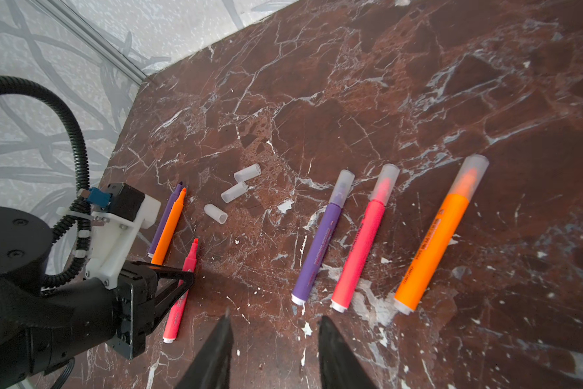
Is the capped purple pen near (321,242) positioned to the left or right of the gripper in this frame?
Relative to the gripper, the capped purple pen near (321,242) is on the right.
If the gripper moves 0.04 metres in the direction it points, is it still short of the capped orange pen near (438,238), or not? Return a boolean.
True
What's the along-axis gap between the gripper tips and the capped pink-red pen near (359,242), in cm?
Along the gripper's pointing direction, the capped pink-red pen near (359,242) lies ahead of the fingertips by 10.2 centimetres.
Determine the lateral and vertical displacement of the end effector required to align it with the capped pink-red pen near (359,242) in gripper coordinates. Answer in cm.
The in-plane displacement from the gripper axis to the capped pink-red pen near (359,242) amounts to 8.3 centimetres right and 3.7 centimetres down.
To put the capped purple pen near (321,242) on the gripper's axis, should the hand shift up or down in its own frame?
In the gripper frame, pointing straight at the capped purple pen near (321,242) requires the gripper to move down.
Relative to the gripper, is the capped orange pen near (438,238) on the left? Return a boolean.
False
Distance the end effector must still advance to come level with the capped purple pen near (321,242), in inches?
The gripper's remaining advance to be level with the capped purple pen near (321,242) is 4.7 inches.
